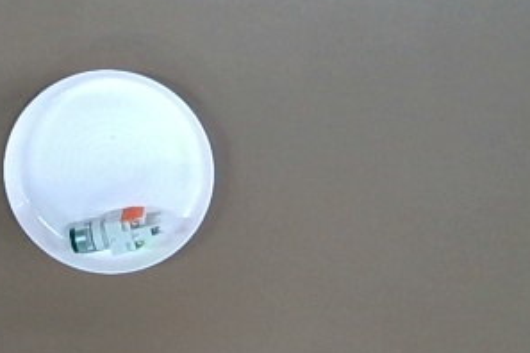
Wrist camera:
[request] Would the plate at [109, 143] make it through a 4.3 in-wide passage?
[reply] no
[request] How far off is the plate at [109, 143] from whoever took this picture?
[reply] 24.4 in
